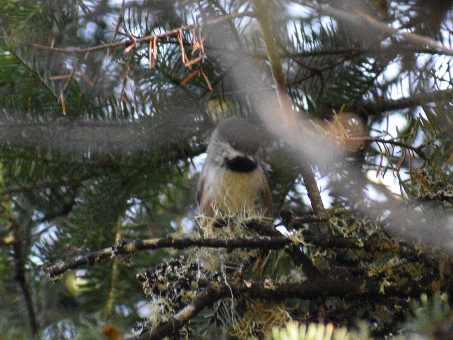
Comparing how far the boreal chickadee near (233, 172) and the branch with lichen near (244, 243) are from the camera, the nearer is the branch with lichen.
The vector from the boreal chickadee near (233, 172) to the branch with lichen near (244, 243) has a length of 195 mm.
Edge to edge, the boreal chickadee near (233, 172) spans 61 mm.
